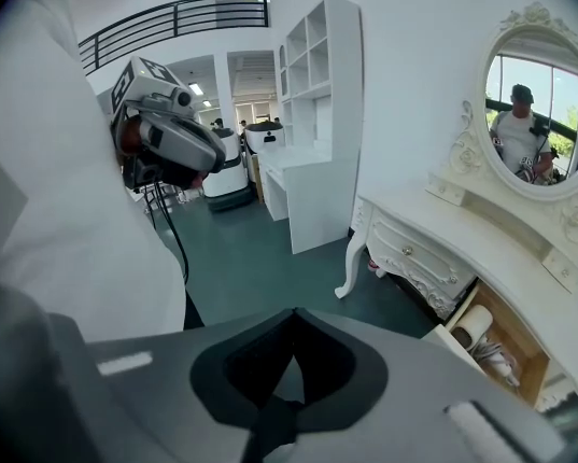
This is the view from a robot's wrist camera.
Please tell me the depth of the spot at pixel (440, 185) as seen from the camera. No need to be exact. The spot at pixel (440, 185) sits 0.50 m from the camera.
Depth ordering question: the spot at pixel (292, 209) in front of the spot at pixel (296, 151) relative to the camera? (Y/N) Y.
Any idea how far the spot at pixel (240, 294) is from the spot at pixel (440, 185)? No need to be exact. Between the spot at pixel (240, 294) and the spot at pixel (440, 185), the distance is 1.34 m.
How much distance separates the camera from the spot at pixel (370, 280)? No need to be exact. The estimated depth of the spot at pixel (370, 280) from the camera is 1.12 m.
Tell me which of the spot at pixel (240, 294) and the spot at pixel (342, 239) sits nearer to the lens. The nearer to the camera, of the spot at pixel (240, 294) and the spot at pixel (342, 239), is the spot at pixel (240, 294).
